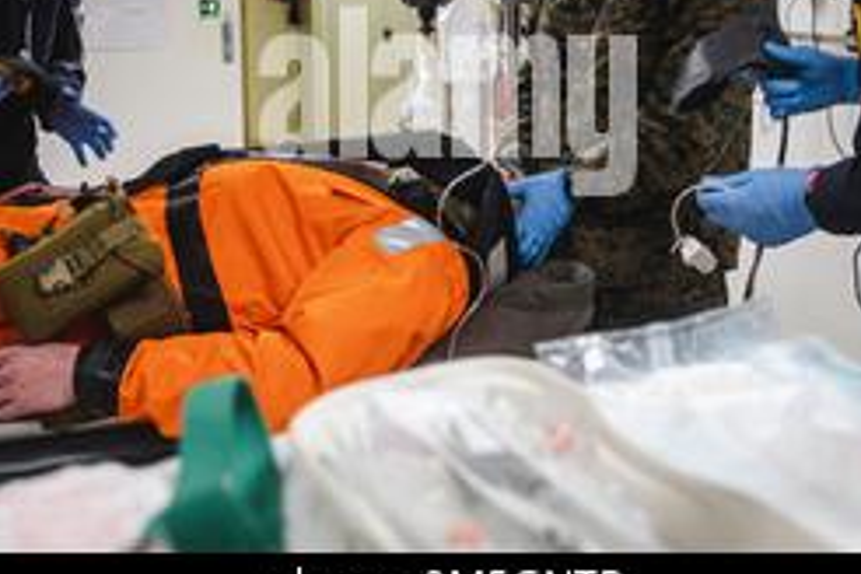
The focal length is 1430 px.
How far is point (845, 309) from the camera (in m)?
3.66
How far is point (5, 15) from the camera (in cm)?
261.9
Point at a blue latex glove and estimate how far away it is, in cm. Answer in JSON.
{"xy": [761, 204], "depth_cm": 189.1}
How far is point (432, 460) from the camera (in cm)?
106.0
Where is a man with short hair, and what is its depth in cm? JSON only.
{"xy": [652, 5], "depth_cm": 236.8}
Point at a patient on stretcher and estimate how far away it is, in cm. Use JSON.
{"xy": [173, 323], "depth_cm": 200.7}
